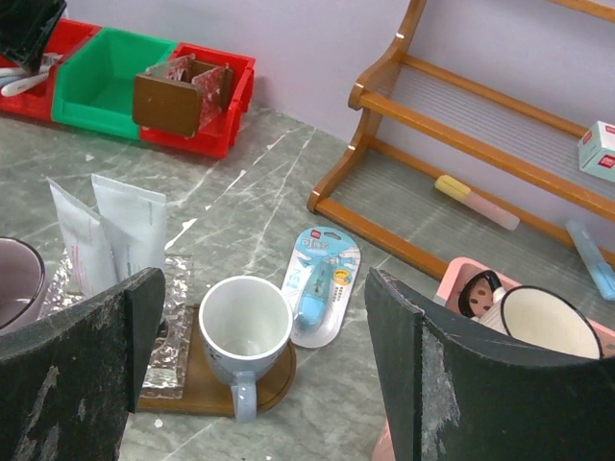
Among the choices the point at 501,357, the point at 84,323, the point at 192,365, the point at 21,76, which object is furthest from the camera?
the point at 21,76

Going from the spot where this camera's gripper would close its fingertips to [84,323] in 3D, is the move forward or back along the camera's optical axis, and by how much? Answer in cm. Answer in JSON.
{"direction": "back", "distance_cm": 5.9}

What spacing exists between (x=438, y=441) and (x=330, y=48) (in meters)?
0.59

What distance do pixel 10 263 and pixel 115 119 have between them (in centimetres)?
27.5

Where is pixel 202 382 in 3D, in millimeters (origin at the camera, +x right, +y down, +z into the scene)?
(-90, 129, 348)

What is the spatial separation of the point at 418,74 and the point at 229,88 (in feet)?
0.90

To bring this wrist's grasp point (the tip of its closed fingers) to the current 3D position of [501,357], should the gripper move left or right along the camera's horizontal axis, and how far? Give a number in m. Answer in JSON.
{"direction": "right", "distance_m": 0.047}

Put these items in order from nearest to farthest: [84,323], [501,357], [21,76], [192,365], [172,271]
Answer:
[501,357] → [84,323] → [172,271] → [192,365] → [21,76]

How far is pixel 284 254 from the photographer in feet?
1.61

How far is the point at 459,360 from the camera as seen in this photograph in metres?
0.07

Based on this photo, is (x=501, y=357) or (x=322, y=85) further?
(x=322, y=85)

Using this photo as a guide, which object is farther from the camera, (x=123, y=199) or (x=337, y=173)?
(x=337, y=173)

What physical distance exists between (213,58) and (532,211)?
0.51m

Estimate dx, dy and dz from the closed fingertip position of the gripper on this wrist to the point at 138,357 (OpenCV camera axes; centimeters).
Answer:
(-3.4, 2.0, -2.8)

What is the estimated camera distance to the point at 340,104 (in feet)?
2.08

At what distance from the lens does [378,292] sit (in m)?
0.13

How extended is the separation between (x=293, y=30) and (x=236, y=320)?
0.45 m

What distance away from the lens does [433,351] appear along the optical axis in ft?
0.28

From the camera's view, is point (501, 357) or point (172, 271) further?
point (172, 271)

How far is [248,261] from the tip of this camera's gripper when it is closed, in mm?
330

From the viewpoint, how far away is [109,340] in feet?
0.33

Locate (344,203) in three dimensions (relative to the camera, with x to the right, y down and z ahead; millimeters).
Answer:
(48, -37, 564)

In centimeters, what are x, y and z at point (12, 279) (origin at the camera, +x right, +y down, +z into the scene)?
(-25.0, 4.2, 33.3)

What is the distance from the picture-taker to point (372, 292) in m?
0.14

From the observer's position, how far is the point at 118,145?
0.56 m

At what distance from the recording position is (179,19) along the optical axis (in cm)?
67.6

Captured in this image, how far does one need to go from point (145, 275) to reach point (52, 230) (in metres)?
0.40
